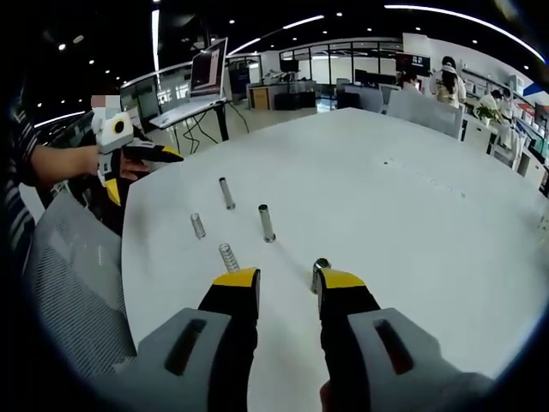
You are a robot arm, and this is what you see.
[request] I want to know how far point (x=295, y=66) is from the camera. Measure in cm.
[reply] 440.7 centimeters
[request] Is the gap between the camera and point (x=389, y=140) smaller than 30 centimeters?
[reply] Nope
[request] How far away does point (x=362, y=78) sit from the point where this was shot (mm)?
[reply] 3455 millimeters
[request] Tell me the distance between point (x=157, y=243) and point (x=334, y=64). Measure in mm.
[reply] 6068 millimeters
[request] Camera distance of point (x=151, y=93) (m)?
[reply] 3.536 meters
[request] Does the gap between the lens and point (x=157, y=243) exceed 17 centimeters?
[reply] Yep
